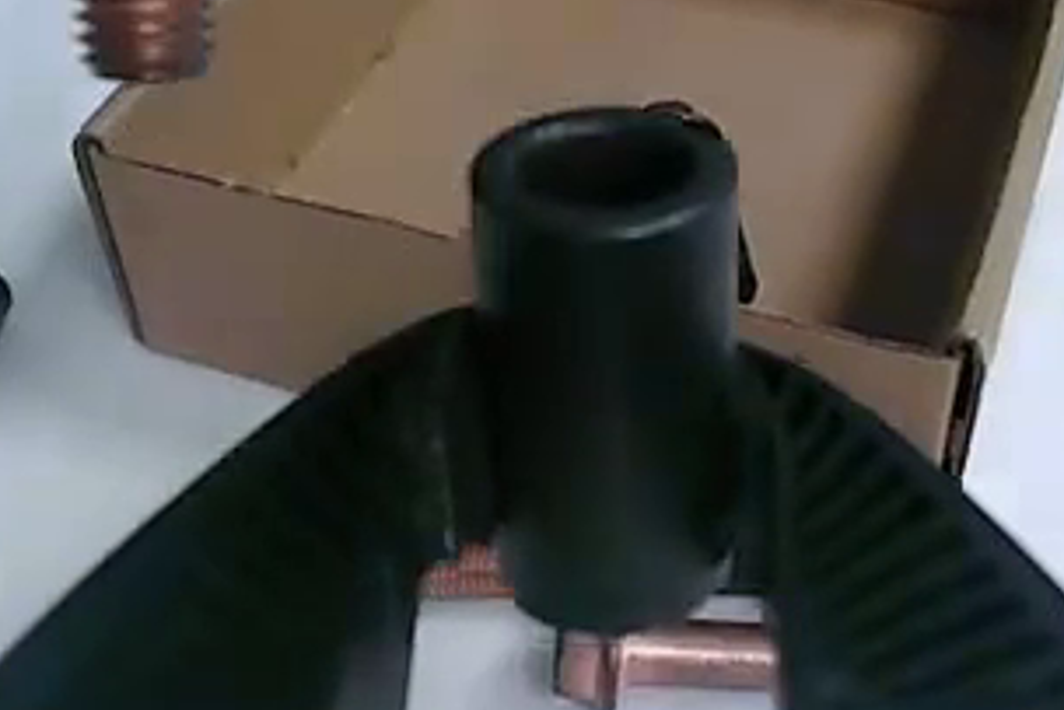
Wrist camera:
The sleeve is approximately 2.1 cm in width.
The span of the sleeve along its longest direction is 4.4 cm.
The sleeve appears at a camera distance of 11.8 cm.
